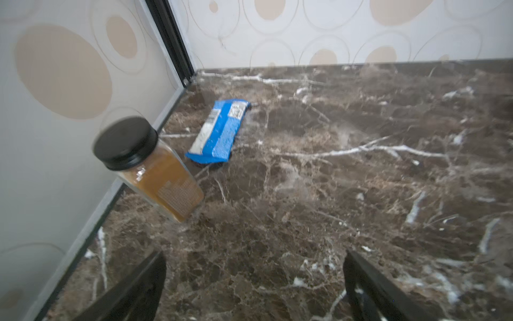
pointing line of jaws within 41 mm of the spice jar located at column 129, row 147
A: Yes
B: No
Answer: B
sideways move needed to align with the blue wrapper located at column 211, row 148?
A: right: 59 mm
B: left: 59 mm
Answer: B
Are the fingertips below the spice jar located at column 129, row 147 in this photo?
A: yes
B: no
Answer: A
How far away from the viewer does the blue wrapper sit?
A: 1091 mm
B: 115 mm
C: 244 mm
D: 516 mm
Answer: C
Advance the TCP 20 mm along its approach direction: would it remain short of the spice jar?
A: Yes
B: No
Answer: A
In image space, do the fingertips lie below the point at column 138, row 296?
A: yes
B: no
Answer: B
